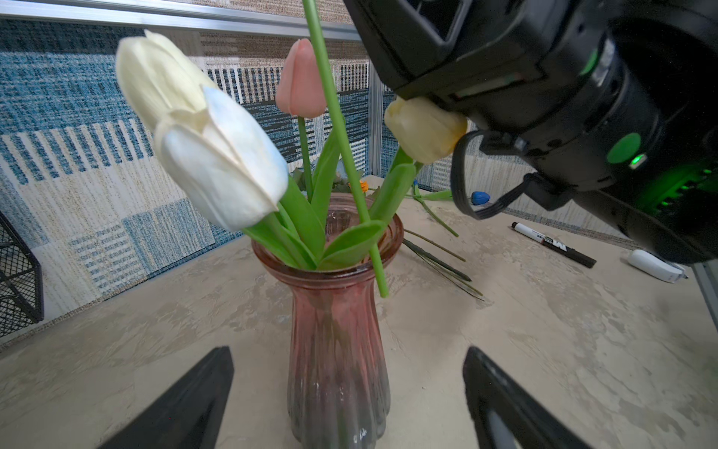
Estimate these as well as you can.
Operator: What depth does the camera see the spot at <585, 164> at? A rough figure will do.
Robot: About 14 cm.
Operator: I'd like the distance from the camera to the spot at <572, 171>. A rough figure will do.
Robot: 15 cm or so.
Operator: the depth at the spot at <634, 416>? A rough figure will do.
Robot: Estimated at 26 cm.
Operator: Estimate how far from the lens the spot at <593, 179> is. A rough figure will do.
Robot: That's 15 cm.
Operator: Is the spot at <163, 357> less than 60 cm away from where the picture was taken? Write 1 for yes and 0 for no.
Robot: 1
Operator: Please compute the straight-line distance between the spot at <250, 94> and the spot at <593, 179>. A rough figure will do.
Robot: ~56 cm
